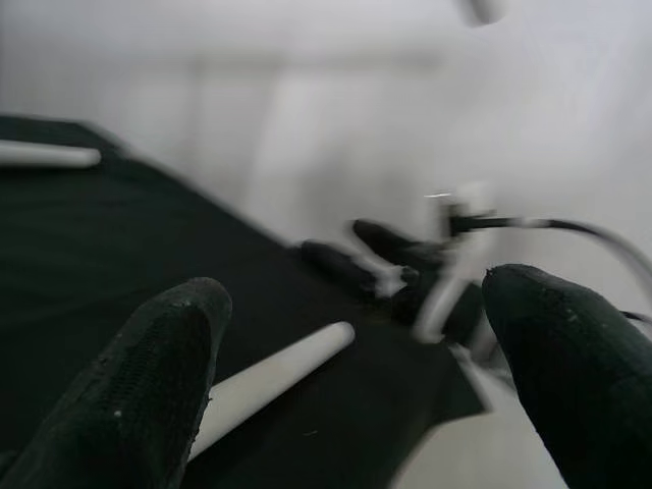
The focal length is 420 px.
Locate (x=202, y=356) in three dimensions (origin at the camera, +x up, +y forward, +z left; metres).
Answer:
(-0.022, 0.080, 0.024)

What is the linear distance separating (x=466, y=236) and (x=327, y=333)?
176 mm

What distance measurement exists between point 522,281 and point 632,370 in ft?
0.094

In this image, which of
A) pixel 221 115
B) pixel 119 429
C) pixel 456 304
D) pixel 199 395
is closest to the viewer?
pixel 119 429

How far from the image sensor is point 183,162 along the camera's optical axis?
2.859 ft

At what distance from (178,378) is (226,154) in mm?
800

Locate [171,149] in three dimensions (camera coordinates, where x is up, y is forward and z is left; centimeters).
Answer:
(19.9, 87.8, 32.9)

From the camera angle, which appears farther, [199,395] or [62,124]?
[62,124]

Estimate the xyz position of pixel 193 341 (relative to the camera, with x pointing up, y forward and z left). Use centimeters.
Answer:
(-1.8, 7.7, 2.5)

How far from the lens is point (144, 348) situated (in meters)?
0.068

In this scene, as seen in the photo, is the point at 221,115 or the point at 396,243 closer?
the point at 396,243

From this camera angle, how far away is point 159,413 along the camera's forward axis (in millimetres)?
64

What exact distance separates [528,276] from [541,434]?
3.1 cm

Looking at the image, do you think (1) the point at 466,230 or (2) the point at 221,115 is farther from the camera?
(2) the point at 221,115

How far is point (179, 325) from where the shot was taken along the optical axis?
0.075 metres

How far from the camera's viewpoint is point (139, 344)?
6.9 centimetres

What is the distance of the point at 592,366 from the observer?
0.211 feet

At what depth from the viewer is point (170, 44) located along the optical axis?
32.99 inches

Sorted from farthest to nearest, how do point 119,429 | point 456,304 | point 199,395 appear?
1. point 456,304
2. point 199,395
3. point 119,429

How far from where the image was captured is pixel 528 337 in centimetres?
7.8

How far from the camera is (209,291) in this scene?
92 mm
